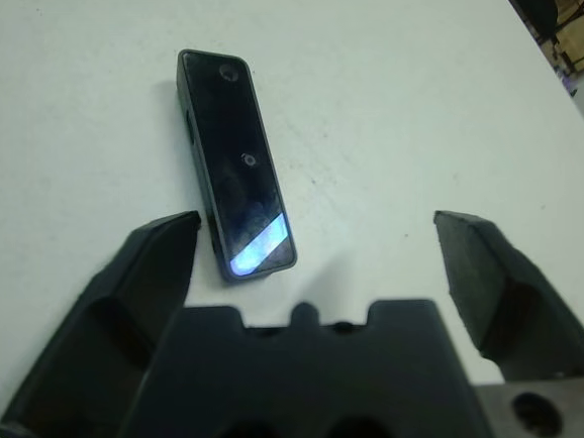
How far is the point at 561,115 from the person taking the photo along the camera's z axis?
28.9cm

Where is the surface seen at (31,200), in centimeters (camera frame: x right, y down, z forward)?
(-8.2, -0.6, 10.0)

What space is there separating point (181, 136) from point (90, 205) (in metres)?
0.04

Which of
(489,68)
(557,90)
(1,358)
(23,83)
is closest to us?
(1,358)

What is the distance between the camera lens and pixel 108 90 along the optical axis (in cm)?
11.9

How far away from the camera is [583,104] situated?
77.62 inches

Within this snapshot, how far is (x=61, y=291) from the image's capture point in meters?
0.10

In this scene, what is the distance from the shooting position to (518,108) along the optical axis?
0.25m

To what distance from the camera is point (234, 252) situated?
0.365ft

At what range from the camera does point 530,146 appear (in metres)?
0.24

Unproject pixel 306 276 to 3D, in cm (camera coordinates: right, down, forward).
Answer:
(0.7, 2.5, 13.2)

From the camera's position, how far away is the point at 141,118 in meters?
0.12

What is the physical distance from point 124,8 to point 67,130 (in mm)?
59

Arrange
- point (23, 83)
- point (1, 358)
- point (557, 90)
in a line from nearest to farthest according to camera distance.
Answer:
point (1, 358) < point (23, 83) < point (557, 90)

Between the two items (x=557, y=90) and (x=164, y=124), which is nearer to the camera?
(x=164, y=124)

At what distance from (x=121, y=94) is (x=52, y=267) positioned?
67mm

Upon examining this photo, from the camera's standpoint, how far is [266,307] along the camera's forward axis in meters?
0.12

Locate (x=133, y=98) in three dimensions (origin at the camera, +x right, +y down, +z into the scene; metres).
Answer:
(-0.060, -0.046, 0.122)

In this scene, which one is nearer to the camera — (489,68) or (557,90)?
(489,68)

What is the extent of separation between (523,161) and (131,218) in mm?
279

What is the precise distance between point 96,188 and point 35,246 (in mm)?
25

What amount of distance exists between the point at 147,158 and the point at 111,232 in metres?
0.03

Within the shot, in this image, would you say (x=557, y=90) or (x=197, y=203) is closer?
(x=197, y=203)
